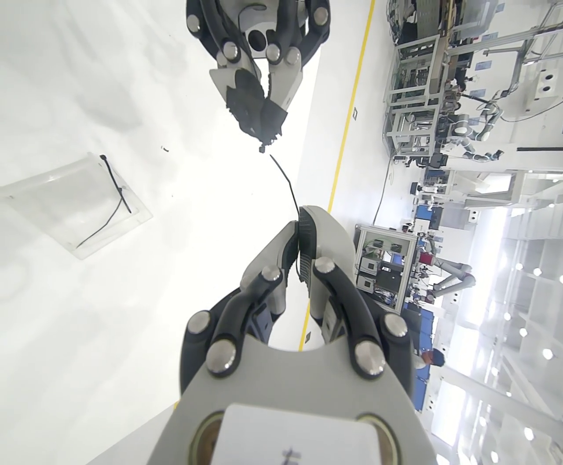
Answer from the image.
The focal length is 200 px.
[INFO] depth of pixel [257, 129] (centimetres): 13.0
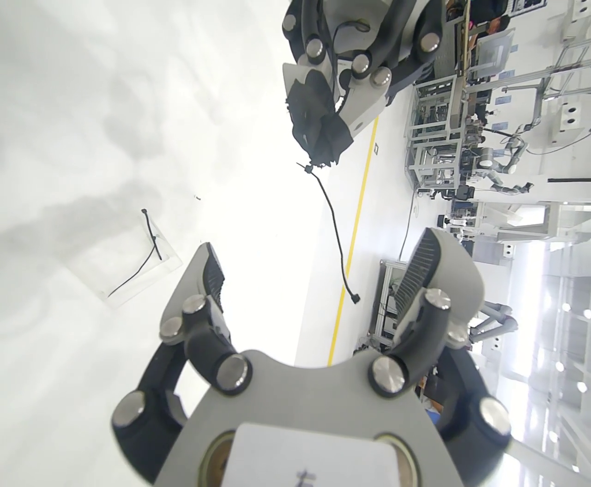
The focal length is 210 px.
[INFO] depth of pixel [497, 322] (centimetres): 285.1
